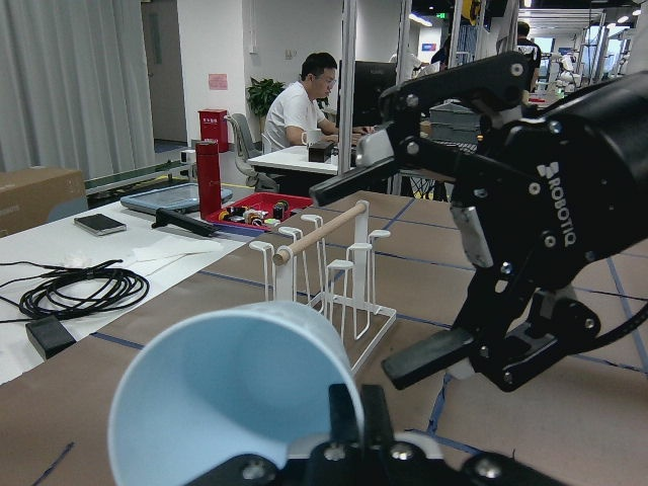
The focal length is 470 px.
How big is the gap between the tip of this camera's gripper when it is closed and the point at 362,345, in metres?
0.499

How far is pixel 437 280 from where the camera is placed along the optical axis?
861 millimetres

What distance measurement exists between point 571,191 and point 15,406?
0.585 meters

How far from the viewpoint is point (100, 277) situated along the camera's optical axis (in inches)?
39.00

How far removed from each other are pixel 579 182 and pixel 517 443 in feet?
1.252

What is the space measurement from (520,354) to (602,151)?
0.100 meters

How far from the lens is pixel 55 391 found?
0.544m

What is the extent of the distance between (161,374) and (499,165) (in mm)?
161

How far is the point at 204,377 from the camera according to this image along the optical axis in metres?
0.196

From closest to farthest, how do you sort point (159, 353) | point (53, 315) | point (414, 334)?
point (159, 353)
point (414, 334)
point (53, 315)

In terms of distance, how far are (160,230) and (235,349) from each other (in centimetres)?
115.9

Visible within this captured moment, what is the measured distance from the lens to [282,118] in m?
2.743

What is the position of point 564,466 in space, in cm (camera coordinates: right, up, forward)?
(23.5, -21.9, 46.3)

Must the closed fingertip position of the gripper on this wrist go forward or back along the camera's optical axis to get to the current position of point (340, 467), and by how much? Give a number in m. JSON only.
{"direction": "back", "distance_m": 0.052}

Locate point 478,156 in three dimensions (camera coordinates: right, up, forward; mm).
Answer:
(65, 38, 202)

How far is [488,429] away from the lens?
0.508 meters

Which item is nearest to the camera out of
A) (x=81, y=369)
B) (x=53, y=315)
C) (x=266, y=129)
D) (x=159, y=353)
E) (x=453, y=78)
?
(x=159, y=353)

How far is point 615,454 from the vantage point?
0.479m

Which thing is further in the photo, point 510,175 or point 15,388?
point 15,388

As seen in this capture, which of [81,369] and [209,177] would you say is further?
[209,177]

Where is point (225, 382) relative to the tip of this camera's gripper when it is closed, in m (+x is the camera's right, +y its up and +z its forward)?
(-0.057, -0.002, 0.044)

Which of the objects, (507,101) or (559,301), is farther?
(559,301)

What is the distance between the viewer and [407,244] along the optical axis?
1032 mm

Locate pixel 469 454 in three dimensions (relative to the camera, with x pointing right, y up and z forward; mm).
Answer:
(144, -212, 475)

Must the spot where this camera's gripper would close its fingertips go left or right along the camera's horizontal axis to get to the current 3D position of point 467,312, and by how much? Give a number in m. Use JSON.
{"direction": "right", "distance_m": 0.056}

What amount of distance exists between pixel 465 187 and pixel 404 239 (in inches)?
34.00

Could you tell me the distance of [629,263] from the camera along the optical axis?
955mm
